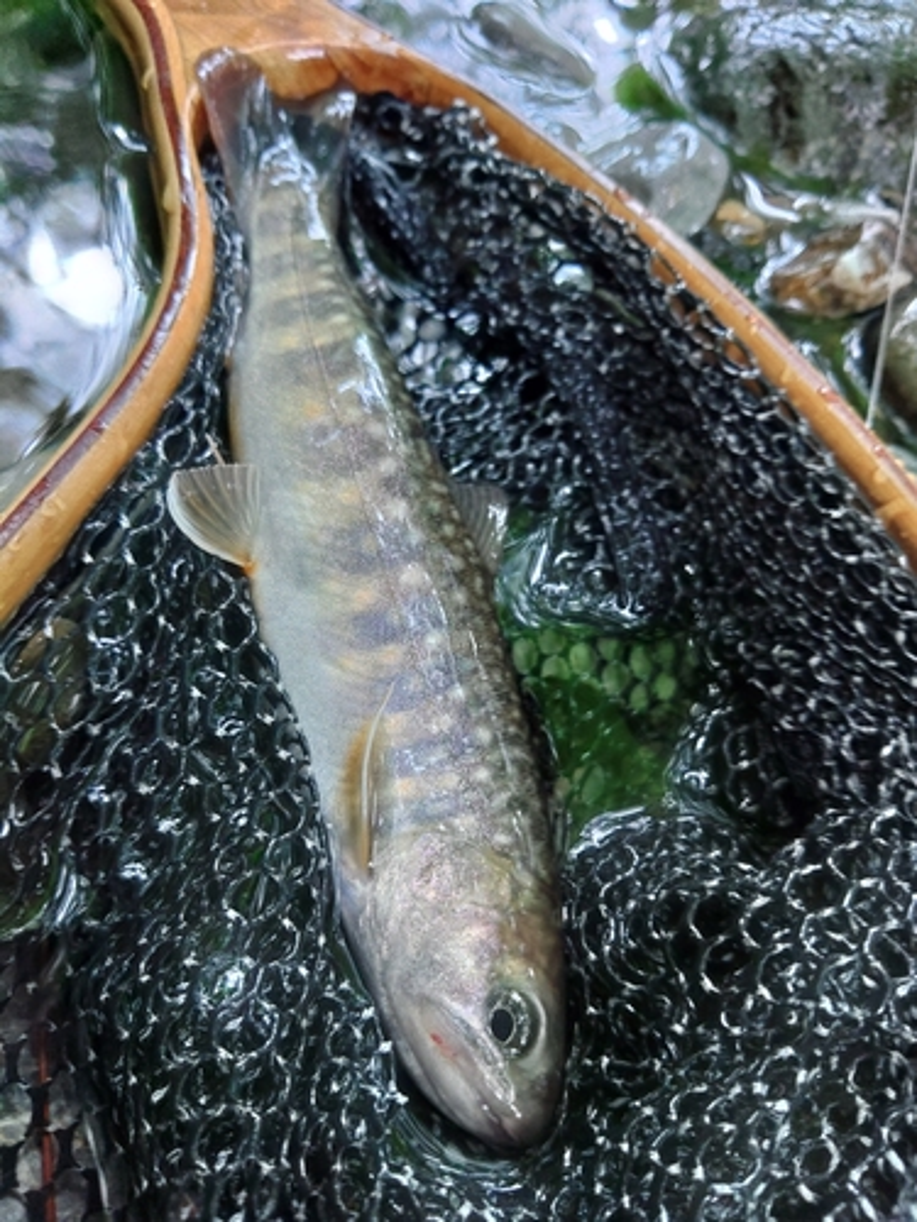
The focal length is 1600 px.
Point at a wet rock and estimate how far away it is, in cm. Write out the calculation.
Location: (668, 172)
Opposite edges: (585, 147), (720, 194)
Apparent size = √((720 − 585)² + (194 − 147)²) = 143 px
Real size ≈ 4.0 cm
Depth = focal length × real size ÷ apparent size = 1600 × 4.0 ÷ 143 = 44.8 cm
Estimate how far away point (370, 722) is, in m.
0.338
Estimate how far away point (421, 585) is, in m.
0.347
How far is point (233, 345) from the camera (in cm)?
36.0
